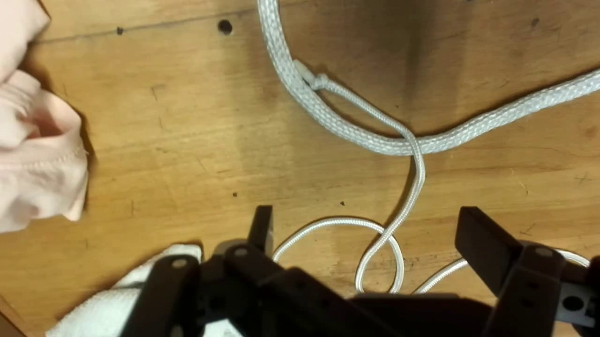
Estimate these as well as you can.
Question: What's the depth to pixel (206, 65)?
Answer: 24.0 cm

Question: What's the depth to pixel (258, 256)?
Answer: 11.2 cm

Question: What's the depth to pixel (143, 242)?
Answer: 32.1 cm

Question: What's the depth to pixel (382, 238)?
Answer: 30.8 cm

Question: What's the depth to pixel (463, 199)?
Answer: 29.8 cm

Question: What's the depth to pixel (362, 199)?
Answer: 29.8 cm

